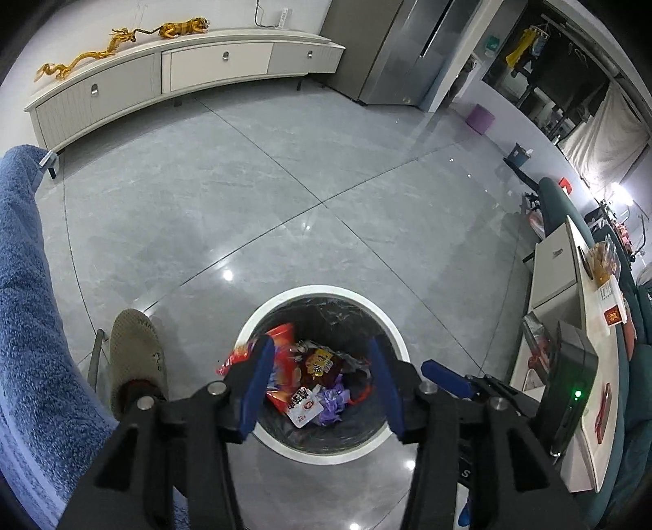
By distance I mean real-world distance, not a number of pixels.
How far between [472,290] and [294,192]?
770 mm

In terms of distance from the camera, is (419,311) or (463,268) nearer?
(419,311)

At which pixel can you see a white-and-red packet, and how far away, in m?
(304, 406), 0.379 m

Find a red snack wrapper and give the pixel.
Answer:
(281,347)

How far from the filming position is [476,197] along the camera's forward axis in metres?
1.293

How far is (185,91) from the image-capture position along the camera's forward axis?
0.809 meters

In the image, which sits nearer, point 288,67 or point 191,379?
point 191,379

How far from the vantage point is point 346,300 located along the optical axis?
371 millimetres

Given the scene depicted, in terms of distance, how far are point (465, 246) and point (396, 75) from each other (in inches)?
51.63

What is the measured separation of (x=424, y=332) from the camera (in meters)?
0.698

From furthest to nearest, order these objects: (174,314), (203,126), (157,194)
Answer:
(203,126) → (157,194) → (174,314)

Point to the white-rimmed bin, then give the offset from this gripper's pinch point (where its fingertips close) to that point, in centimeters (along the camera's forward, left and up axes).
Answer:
(397, 338), offset (22.3, -11.3, -6.1)

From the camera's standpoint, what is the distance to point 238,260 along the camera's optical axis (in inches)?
24.95

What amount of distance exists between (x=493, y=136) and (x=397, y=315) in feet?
11.436

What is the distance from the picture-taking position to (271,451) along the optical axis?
433 mm

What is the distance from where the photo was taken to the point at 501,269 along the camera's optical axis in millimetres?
1009

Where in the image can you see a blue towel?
(33, 306)

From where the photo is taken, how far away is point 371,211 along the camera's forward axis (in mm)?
881

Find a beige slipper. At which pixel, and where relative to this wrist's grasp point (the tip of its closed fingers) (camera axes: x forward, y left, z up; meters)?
(137, 351), offset (0.242, 0.362, -0.114)

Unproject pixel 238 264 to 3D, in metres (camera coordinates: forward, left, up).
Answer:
(0.627, 0.219, 0.026)

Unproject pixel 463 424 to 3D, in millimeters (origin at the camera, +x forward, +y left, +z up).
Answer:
(62, -47, -49)

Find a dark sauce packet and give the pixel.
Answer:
(320,363)

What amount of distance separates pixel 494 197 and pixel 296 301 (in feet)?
5.788
